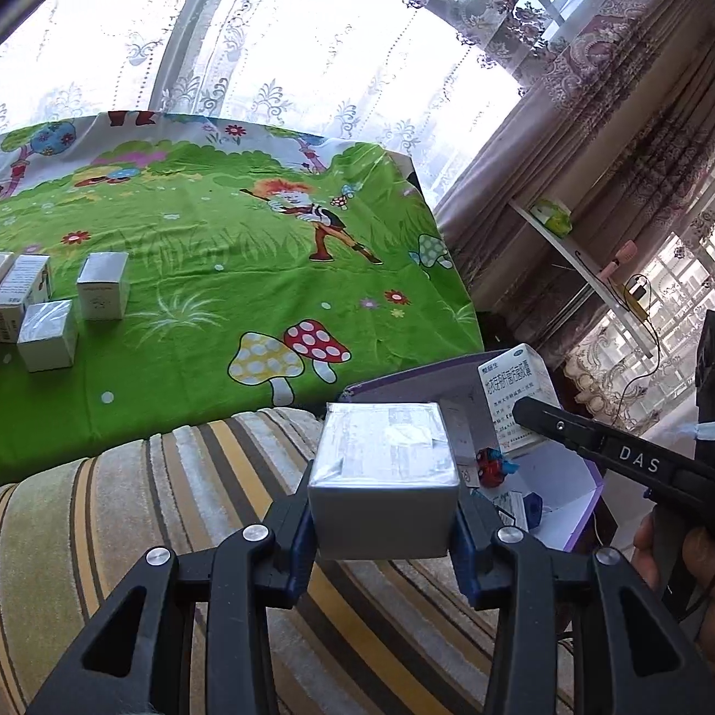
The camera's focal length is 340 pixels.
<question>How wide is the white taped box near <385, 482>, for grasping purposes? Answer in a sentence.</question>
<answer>The span of the white taped box near <385, 482> from edge to edge is 39 mm.</answer>
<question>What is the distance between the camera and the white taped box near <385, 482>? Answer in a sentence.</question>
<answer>Along the camera's viewing axis, the white taped box near <385, 482> is 83 mm out.</answer>
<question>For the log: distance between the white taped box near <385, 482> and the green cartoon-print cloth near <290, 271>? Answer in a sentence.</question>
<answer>The actual distance between the white taped box near <385, 482> and the green cartoon-print cloth near <290, 271> is close to 321 mm.</answer>
